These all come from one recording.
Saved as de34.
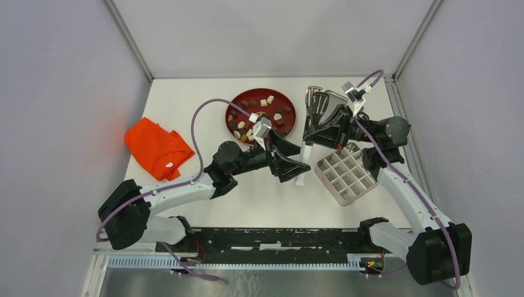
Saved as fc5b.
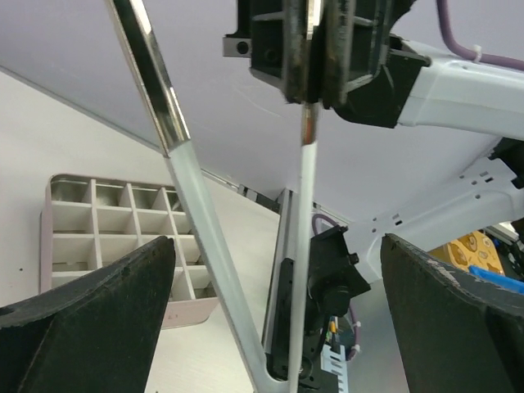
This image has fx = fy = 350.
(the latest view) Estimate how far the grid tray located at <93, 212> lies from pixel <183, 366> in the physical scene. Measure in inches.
~7.7 inches

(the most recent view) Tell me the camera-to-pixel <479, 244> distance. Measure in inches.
~34.0 inches

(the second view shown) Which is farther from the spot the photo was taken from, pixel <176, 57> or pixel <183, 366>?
pixel <176, 57>

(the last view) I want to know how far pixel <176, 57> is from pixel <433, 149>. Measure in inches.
~20.2 inches

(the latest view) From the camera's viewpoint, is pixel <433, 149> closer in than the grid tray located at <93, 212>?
nope

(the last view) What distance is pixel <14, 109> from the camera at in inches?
~21.5 inches

